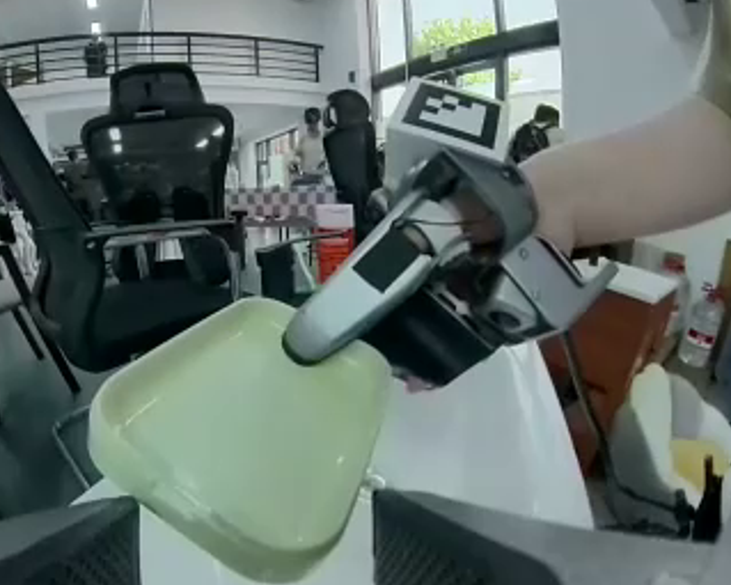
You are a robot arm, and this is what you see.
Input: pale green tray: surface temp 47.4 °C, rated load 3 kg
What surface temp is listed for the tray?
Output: 47.4 °C
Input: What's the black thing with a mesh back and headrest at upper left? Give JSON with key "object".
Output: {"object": "office chair"}
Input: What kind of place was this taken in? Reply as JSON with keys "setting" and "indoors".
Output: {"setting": "open office or lab-like workspace with large windows", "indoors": true}
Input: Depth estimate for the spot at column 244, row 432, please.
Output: 11.3 centimeters
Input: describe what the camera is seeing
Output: A handheld gripper device on someone's arm holds a pale green tray over a white table, with office chairs, people and big windows behind.
